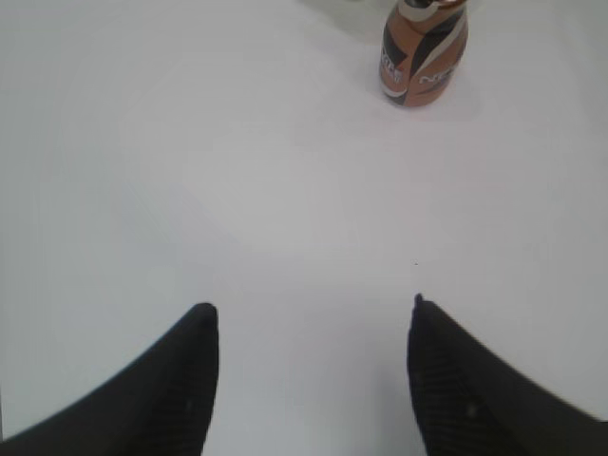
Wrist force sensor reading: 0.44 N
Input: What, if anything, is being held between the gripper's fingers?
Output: Nothing
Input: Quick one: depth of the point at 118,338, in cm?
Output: approx. 39.6 cm
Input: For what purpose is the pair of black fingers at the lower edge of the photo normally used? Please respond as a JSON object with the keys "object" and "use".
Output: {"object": "gripper fingers", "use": "grasping and holding objects"}
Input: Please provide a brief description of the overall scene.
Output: The photo shows a mostly empty white surface viewed from above, with two dark gripper fingers entering from the lower corners. Near the top, to the right of centre, there is a brown, rounded object with pale markings, partly cut off by the edge of the photo. A small part of something pale and yellowish-green is also visible along the top edge.
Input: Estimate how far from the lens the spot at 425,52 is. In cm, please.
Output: approx. 30.4 cm
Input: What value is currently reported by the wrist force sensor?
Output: The wrist force sensor reports 0.44 N.
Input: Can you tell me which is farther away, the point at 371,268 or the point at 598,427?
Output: the point at 371,268
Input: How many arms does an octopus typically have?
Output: Eight arms
